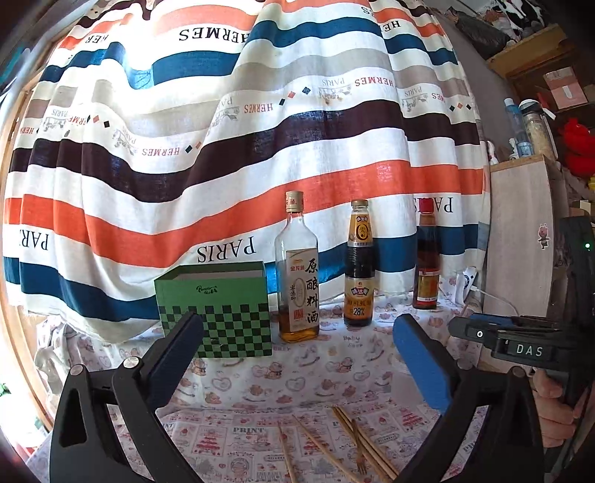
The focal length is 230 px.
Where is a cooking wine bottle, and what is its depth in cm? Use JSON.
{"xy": [298, 282], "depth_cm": 36.5}
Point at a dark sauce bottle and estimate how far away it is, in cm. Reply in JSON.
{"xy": [359, 275], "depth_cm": 41.1}
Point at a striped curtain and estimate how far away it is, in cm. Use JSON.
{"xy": [223, 167], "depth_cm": 35.9}
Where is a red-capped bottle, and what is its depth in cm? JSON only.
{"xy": [426, 260], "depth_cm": 45.3}
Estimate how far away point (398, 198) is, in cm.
37.3
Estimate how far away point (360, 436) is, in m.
0.269
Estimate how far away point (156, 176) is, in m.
0.387
